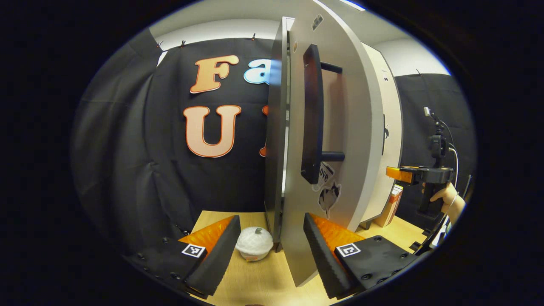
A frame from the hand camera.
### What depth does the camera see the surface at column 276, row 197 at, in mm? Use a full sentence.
The estimated depth of the surface at column 276, row 197 from the camera is 352mm.

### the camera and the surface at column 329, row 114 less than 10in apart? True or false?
True

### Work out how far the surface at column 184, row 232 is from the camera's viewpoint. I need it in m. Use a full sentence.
Looking through the camera, the surface at column 184, row 232 is about 0.729m away.

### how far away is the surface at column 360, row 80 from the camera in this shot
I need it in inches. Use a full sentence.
The distance from the camera to the surface at column 360, row 80 is 3.2in.

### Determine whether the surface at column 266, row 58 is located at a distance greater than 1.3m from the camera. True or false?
False

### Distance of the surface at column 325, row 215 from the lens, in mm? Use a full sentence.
From the viewpoint of this photo, the surface at column 325, row 215 is 141mm away.

